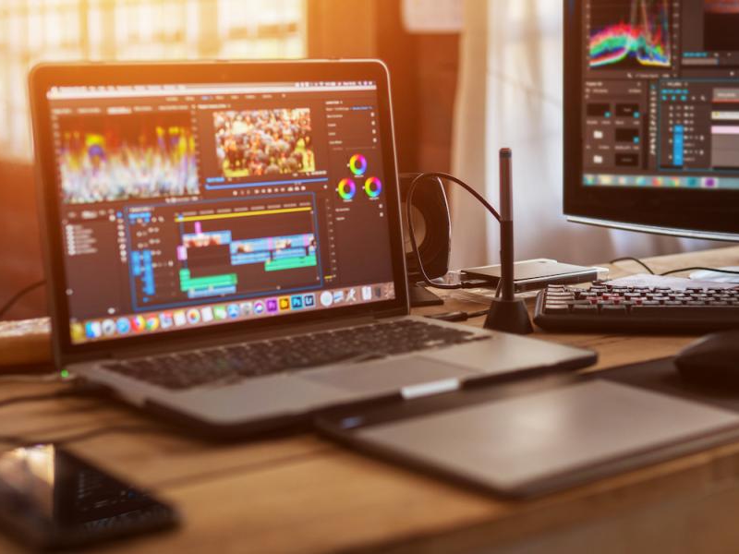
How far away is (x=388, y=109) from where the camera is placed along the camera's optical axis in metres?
1.09

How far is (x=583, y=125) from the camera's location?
1.33 metres

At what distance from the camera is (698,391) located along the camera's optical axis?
2.78 ft

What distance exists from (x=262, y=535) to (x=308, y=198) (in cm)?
49

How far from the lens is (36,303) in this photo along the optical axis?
4411mm

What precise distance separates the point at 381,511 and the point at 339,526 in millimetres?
30

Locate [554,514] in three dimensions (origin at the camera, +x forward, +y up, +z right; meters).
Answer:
(0.64, -0.13, 0.10)

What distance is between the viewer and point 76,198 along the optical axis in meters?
0.94

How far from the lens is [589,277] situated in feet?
4.69

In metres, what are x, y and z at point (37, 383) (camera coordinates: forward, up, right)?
(0.93, -0.08, -0.26)

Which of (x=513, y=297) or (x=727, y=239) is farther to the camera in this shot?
(x=727, y=239)

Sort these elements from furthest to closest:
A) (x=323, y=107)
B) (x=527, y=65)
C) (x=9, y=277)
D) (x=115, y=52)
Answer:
(x=9, y=277), (x=115, y=52), (x=527, y=65), (x=323, y=107)

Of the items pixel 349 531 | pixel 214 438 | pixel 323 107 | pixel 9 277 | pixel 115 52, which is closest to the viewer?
pixel 349 531

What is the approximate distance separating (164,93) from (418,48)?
1.66 m

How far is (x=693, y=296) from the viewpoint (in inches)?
44.7

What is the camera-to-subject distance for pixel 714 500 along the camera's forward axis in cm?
73

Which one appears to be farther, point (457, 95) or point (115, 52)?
point (115, 52)

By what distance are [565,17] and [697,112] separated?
0.19 meters

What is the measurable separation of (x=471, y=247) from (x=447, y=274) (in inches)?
33.5

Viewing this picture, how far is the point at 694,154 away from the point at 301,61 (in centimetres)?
49

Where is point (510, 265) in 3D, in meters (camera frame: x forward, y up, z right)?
(1.09, 0.01, 0.13)

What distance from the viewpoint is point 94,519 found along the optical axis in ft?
1.99

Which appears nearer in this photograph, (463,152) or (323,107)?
(323,107)
